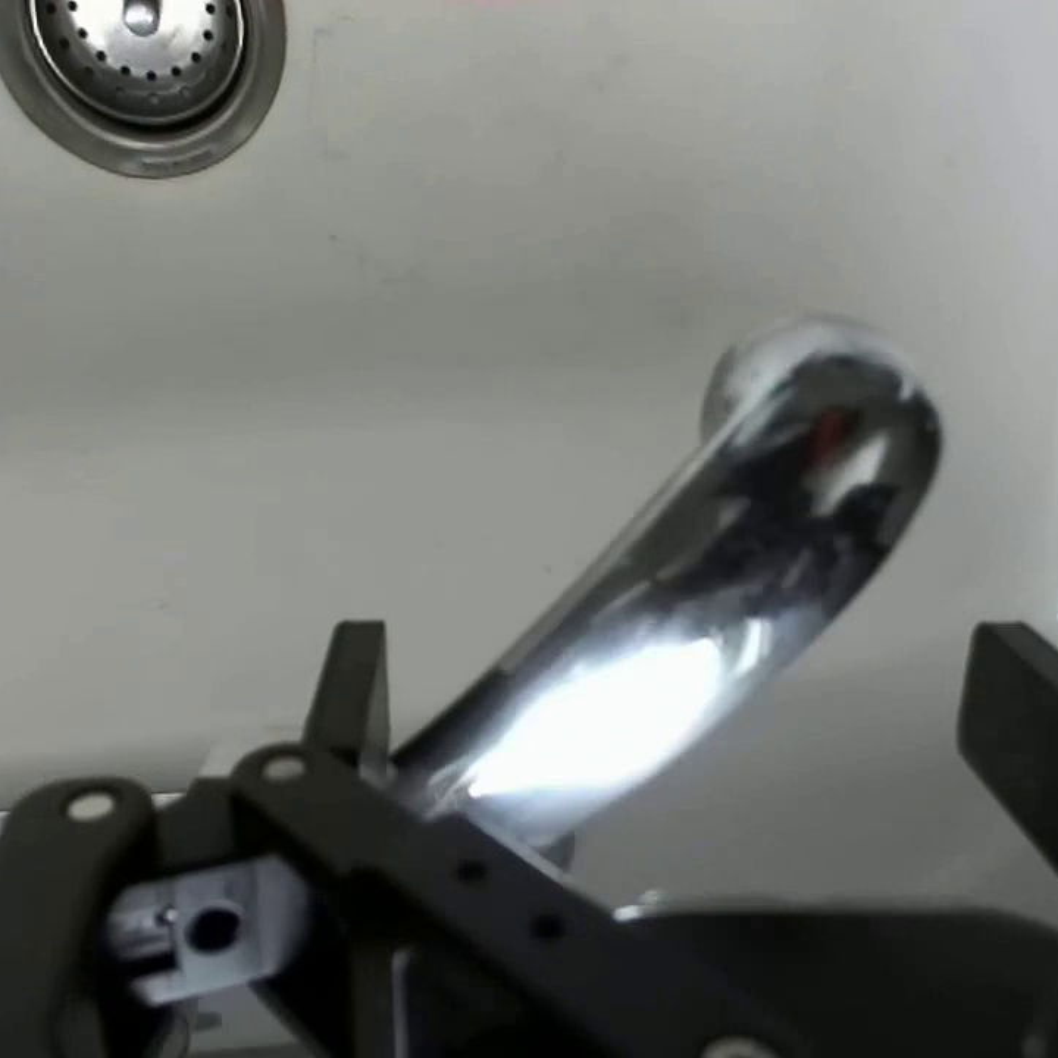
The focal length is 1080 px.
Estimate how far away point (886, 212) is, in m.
0.457
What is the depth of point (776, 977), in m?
0.088
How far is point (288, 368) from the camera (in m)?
0.475
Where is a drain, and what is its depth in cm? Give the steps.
Location: (138, 75)
Edge pixels: (8, 88), (276, 88)
Size in the image = 276 - 8 = 268 px
Actual size ~ 10.5 cm
Depth = focal length * actual size / size in the image = 1080 * 10.5 / 268 = 42.3 cm
